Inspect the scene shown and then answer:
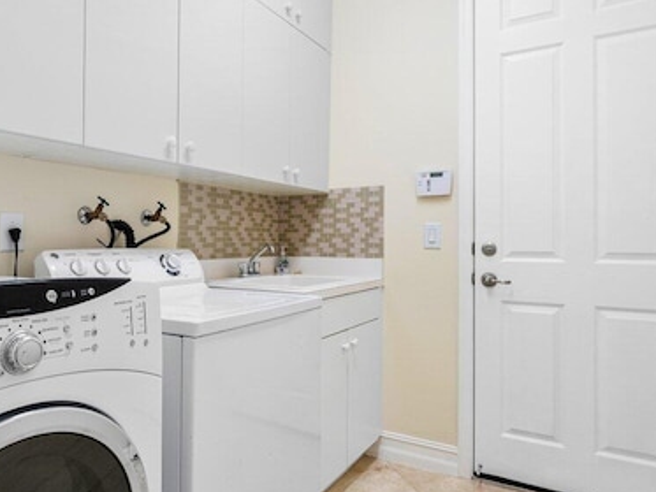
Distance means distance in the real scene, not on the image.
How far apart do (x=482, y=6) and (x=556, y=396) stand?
5.68ft

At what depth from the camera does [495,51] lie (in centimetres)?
234

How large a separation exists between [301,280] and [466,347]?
0.80 metres

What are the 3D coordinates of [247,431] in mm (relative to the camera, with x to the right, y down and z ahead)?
(-211, 469, 1279)

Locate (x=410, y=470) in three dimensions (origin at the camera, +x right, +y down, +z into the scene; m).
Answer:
(0.37, 1.05, 2.48)

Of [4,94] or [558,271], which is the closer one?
[4,94]

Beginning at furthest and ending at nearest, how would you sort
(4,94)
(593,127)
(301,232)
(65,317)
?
(301,232), (593,127), (4,94), (65,317)

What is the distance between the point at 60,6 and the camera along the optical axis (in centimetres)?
118

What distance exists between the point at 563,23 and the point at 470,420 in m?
1.76

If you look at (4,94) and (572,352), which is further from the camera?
(572,352)

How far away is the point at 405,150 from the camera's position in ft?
8.31

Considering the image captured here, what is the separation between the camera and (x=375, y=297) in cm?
249

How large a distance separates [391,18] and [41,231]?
1.96 m

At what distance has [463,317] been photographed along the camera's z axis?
7.86 ft

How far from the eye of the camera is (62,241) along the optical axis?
1.54m

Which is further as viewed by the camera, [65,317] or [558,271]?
[558,271]

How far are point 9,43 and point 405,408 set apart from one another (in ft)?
7.27

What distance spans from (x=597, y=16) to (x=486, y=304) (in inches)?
49.8

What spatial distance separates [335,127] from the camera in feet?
8.84

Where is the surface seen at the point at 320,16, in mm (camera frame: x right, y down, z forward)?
(-46, -1179, 2562)

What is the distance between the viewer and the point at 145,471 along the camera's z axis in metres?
0.94

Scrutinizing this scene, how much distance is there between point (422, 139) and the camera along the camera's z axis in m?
2.50

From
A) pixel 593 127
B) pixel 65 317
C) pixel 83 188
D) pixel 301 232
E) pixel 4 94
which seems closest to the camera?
pixel 65 317
